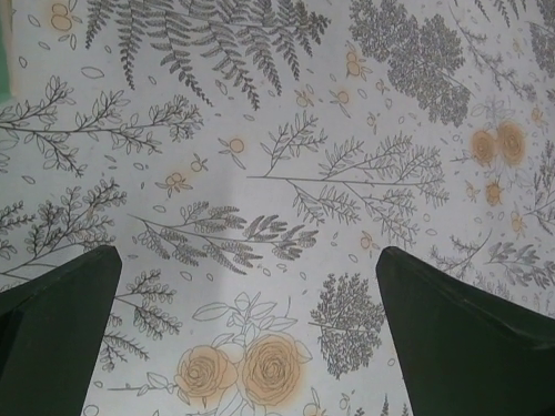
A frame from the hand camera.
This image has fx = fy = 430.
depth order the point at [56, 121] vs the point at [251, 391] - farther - the point at [251, 391]
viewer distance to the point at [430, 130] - 33 centimetres
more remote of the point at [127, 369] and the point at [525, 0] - the point at [525, 0]
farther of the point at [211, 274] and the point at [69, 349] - the point at [211, 274]
